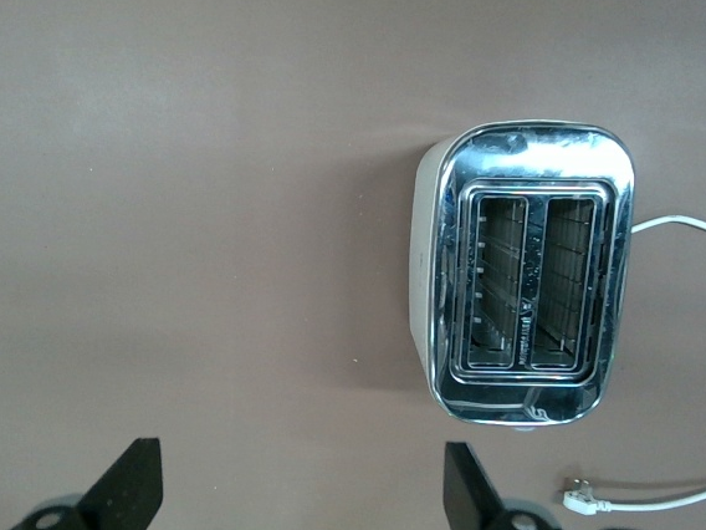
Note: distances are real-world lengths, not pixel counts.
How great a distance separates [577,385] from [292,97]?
0.405 meters

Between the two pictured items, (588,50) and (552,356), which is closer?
(552,356)

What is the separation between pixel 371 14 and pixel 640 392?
0.544 metres

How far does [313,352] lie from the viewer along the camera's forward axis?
585 millimetres

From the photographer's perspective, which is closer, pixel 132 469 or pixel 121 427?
pixel 132 469

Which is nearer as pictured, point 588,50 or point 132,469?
point 132,469

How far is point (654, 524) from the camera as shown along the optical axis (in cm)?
61.7

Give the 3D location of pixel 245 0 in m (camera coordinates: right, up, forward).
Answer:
(-0.117, 0.286, 0.521)

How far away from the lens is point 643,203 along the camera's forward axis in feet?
1.810

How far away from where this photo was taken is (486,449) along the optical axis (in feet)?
1.982

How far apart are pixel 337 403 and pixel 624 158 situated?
0.408 m

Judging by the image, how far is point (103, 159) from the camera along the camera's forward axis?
21.63 inches

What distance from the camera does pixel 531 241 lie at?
1.236 feet

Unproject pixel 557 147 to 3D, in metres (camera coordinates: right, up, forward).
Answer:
(0.153, 0.088, 0.365)

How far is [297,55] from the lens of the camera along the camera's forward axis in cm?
52.9

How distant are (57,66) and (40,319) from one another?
0.986 feet

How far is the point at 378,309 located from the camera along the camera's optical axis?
57.6 cm

